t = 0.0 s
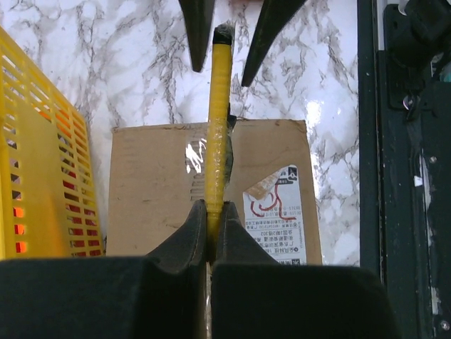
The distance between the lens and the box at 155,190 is 252 mm.
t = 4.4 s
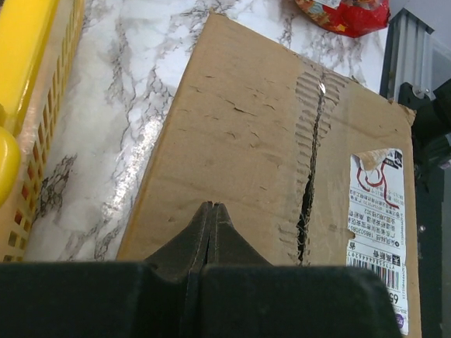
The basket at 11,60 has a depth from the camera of 100 mm.
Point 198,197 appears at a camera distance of 158 mm.
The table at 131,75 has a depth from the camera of 378 mm.
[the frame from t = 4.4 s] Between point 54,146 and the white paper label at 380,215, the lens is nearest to the white paper label at 380,215.
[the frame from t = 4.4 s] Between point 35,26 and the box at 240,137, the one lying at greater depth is the box at 240,137.
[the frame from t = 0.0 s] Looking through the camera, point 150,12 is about 519 mm away.
